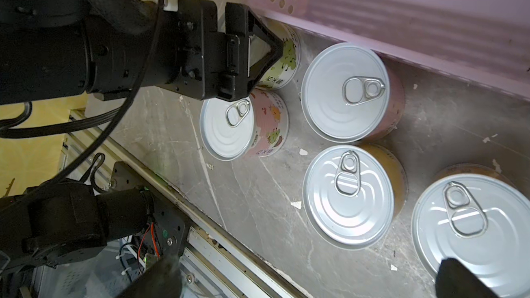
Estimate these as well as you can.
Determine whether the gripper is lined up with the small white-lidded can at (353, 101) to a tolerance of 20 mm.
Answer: nope
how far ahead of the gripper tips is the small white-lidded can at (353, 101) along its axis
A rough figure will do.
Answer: 0.14 m more.
